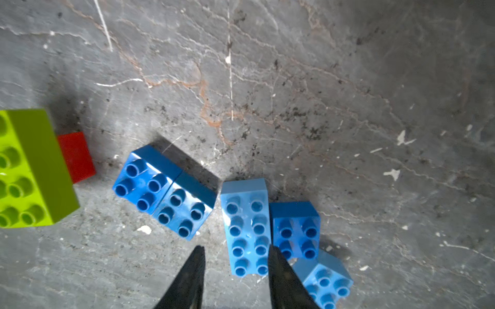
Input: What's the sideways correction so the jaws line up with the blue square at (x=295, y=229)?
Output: right 3.7 centimetres
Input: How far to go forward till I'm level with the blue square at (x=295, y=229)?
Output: 2.1 centimetres
